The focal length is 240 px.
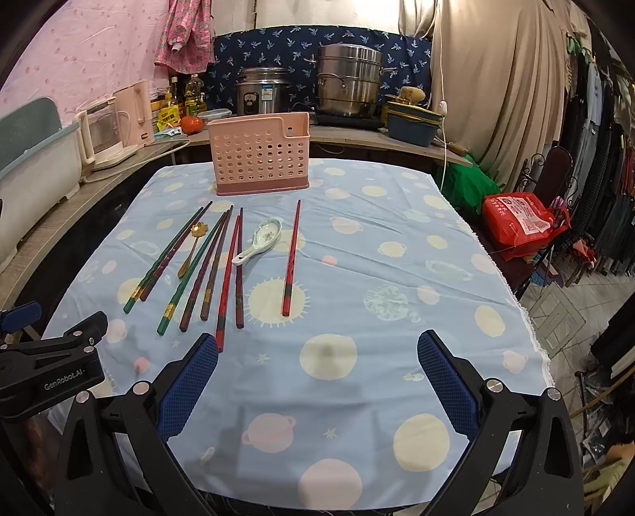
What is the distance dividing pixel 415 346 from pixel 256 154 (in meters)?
0.395

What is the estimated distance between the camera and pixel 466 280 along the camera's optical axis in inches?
11.67

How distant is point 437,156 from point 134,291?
0.932 metres

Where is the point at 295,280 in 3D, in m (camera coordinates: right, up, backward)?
(-0.028, -0.016, -0.285)

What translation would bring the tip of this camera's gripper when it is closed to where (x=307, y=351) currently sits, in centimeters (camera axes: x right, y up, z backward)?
(-1.2, -4.1, -8.8)

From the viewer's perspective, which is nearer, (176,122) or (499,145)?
(176,122)

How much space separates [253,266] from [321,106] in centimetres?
88.9

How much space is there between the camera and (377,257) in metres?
0.322

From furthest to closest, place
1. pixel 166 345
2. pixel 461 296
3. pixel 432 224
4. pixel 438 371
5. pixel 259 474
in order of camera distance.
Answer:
pixel 432 224, pixel 461 296, pixel 166 345, pixel 259 474, pixel 438 371

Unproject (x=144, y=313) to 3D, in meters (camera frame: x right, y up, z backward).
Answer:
(-0.203, -0.054, -0.231)

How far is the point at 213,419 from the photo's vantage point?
0.523ft

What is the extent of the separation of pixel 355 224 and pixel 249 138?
24.0cm

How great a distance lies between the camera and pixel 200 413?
6.36 inches

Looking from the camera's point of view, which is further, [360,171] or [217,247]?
[360,171]

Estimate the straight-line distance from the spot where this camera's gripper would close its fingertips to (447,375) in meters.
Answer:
0.070

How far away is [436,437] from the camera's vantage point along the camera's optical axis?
0.153 m

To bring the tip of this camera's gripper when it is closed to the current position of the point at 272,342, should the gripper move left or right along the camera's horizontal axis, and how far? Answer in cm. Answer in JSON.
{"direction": "left", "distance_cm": 4.5}

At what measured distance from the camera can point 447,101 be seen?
0.904 meters

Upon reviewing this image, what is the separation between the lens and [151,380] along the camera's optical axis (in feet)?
0.573

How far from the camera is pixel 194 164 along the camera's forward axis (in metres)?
0.603

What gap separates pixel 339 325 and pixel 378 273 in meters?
0.093

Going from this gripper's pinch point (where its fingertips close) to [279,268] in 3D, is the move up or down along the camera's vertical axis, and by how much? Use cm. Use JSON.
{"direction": "up", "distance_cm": 3.5}

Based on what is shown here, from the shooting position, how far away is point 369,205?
0.428 meters

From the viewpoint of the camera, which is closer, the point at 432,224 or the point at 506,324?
the point at 506,324

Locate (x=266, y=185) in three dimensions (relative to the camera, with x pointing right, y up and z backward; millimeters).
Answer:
(-101, 157, -450)

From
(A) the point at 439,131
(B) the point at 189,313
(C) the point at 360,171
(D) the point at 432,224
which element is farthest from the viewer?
(A) the point at 439,131

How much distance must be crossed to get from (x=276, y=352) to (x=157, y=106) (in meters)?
1.157
